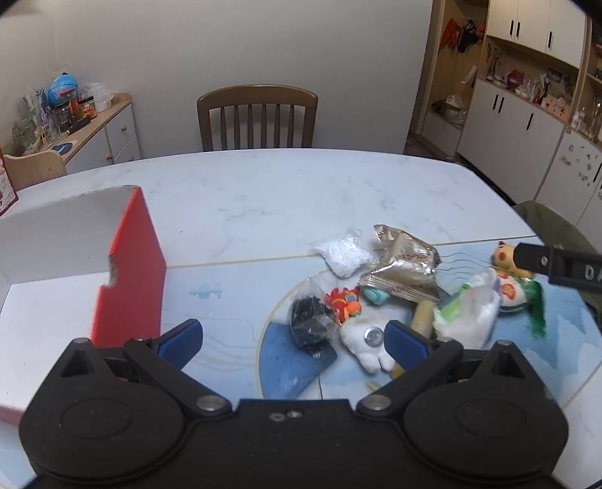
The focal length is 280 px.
Tell me the distance from the viewpoint to the white plush at column 364, row 348. (Unit: millimetres) No need to be exact. Use a full sentence. -> The white plush at column 364, row 348 appears at a camera distance of 227mm.
Tell me how far into the scene the foil packet at column 405, row 269 sits, measured from the camera. (Unit: millimetres) No need to be exact. Use a full sentence. -> The foil packet at column 405, row 269 is at a depth of 275mm.
I'd like the distance from the camera to the point at column 102, row 257. (Unit: millimetres) No need to be exact. Use a full sentence. -> From where the picture was taken, the point at column 102, row 257 is about 268mm away.
